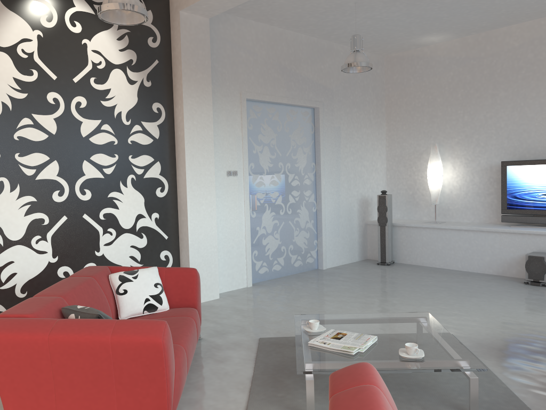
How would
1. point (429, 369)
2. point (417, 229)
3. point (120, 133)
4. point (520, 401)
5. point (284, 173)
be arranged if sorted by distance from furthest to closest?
point (417, 229) → point (284, 173) → point (120, 133) → point (520, 401) → point (429, 369)

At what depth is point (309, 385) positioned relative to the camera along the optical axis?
2763mm

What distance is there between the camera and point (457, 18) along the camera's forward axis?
6.38 m

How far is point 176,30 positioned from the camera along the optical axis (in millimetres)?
5310

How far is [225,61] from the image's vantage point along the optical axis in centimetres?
594

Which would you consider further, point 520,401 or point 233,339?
point 233,339

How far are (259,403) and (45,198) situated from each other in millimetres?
2904

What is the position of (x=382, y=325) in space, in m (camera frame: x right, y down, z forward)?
(0.82, 0.91, 3.55)

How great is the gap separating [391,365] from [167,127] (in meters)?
3.70

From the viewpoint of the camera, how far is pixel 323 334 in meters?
3.29

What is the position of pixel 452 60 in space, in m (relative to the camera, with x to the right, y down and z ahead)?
(2.82, -2.27, 7.41)

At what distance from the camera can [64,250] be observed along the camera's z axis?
15.2 ft

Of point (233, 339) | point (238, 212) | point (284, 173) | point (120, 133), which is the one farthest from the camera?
point (284, 173)

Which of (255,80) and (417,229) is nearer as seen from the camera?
(255,80)

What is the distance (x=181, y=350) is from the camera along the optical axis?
2928 millimetres

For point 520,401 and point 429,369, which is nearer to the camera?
point 429,369

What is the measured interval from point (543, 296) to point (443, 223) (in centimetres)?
213

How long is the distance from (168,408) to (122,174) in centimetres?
310

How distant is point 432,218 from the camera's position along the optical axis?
7.82 m

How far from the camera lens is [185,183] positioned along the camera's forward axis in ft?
17.6

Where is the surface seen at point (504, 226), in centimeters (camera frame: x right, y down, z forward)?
(328, 30, 671)

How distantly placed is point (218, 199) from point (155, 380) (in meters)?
3.60

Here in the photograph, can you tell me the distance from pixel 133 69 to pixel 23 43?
3.56ft
